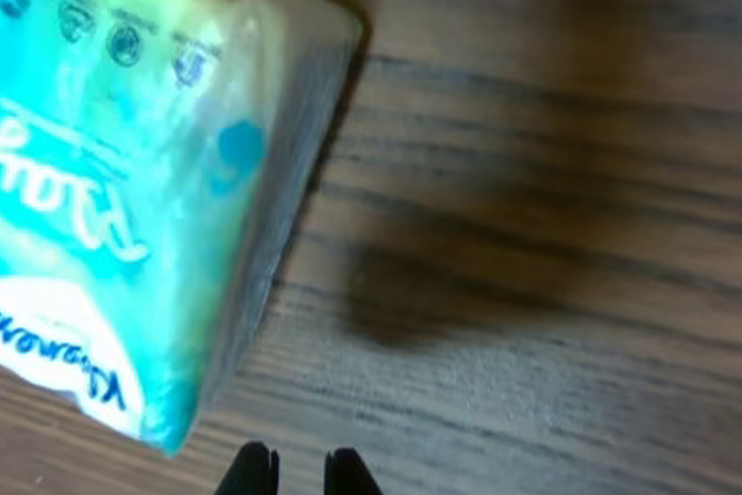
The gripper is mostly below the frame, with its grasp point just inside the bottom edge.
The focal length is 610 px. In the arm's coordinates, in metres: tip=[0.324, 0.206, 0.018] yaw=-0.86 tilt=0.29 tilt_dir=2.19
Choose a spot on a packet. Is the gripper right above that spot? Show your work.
Packet: at (153, 64)
Where the gripper would land: (353, 386)
Offset right in the picture ~ -0.018 m
Offset up in the picture ~ 0.062 m
Picture right, in the arm's axes = (cos(yaw), sin(yaw)) = (cos(-0.86), sin(-0.86)) = (0.652, -0.758)
Picture up, in the arm's axes = (-sin(yaw), cos(yaw)) = (0.758, 0.652)
Move = offset right * picture right + offset up * picture up = -0.018 * (0.652, -0.758) + 0.062 * (0.758, 0.652) = (0.035, 0.054) m
Target = tip + move = (0.324, 0.206) + (0.035, 0.054) = (0.359, 0.260) m
Length of the move = sqrt(0.035**2 + 0.054**2) = 0.064 m
Lined up (within 0.02 m)? 0.064 >= 0.02, so no
